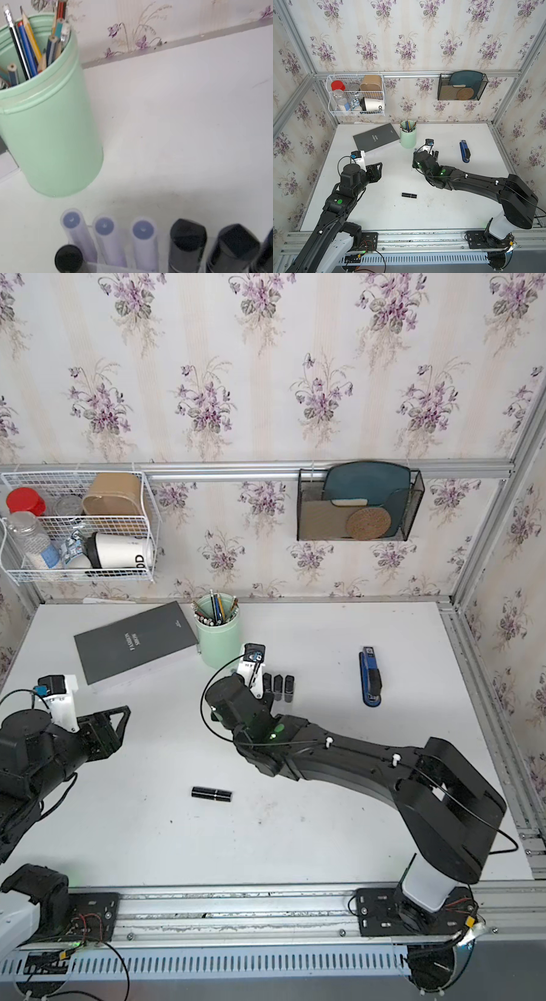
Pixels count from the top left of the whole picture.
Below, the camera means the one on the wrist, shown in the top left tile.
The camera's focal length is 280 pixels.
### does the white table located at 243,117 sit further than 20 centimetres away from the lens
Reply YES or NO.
YES

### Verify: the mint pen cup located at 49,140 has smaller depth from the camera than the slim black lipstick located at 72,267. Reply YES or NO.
NO

